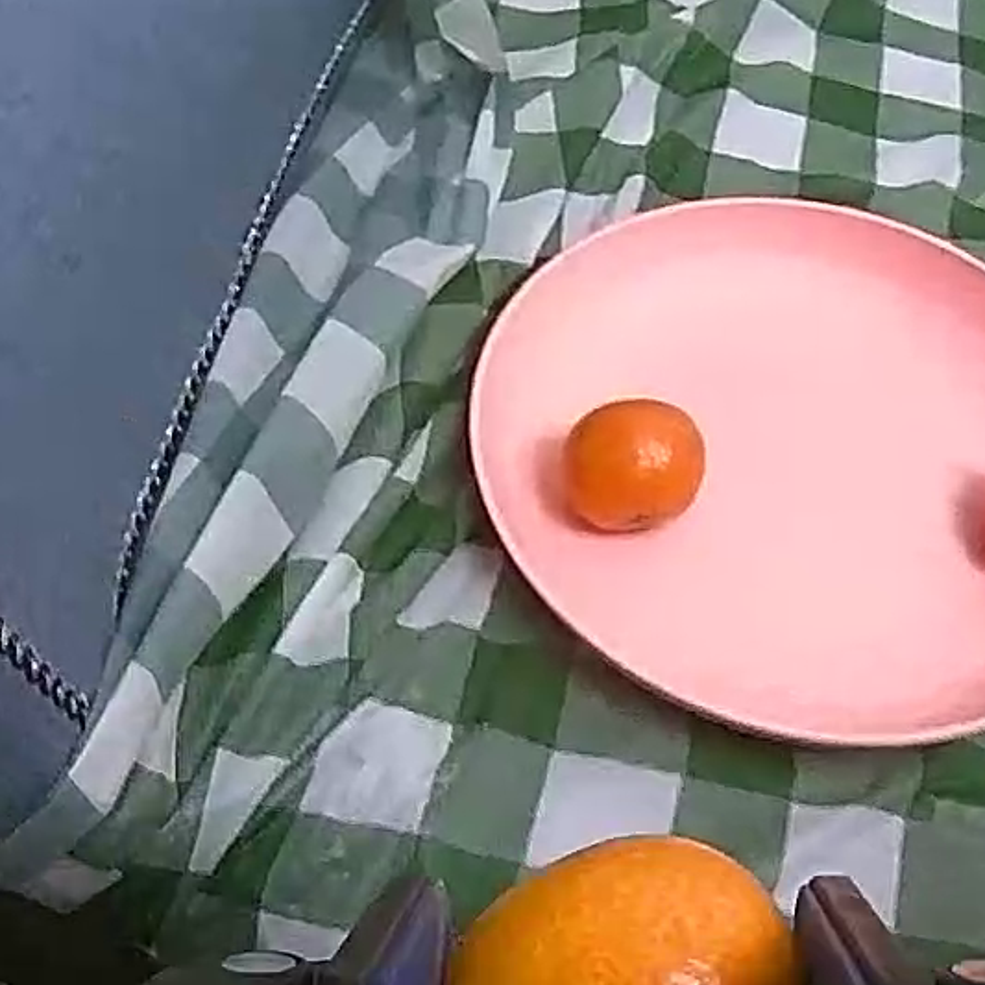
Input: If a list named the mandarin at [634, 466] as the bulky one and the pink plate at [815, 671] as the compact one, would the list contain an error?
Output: Yes
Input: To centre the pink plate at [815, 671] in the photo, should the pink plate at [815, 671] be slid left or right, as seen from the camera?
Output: Left
